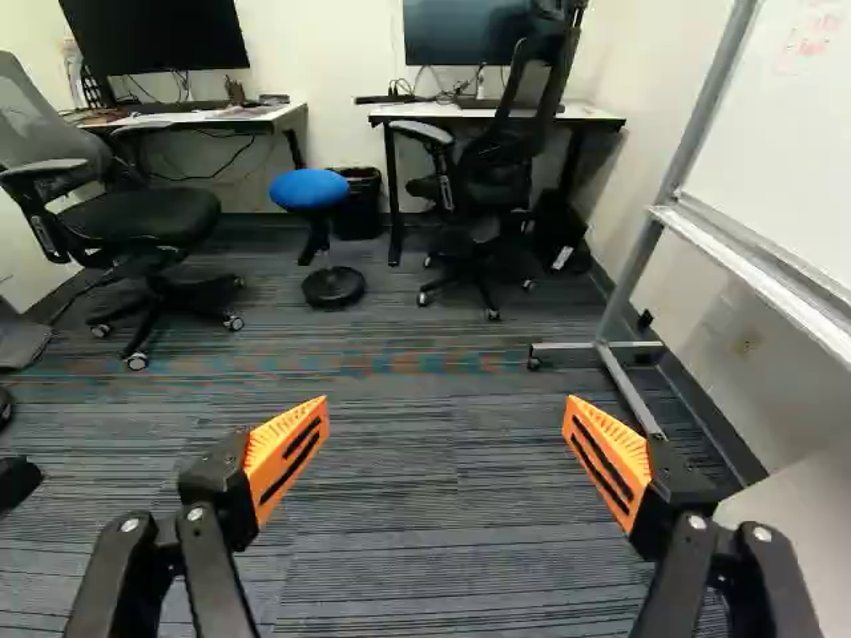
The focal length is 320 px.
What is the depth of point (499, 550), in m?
0.85
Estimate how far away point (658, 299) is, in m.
1.35
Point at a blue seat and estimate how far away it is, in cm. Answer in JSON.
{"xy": [309, 189], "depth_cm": 127.7}
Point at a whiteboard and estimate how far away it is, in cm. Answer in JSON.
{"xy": [773, 162], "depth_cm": 61.5}
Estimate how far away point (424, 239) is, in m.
2.21
